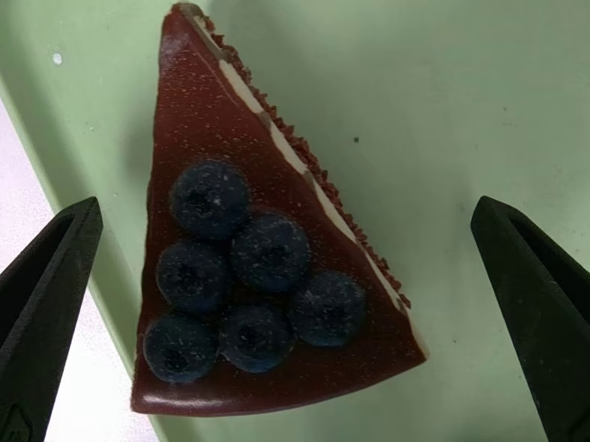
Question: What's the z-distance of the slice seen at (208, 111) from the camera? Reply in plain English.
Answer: Roughly 9.6 cm from the viewpoint.

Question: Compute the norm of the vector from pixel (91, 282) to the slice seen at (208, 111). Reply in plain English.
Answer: approx 7.8 cm

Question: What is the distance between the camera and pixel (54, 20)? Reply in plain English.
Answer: 13.4 cm or so.

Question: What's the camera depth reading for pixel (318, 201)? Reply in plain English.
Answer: Roughly 10.1 cm from the viewpoint.

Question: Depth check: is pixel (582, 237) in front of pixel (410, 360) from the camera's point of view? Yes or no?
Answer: No.

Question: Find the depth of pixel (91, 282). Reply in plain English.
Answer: 14.5 cm, roughly.

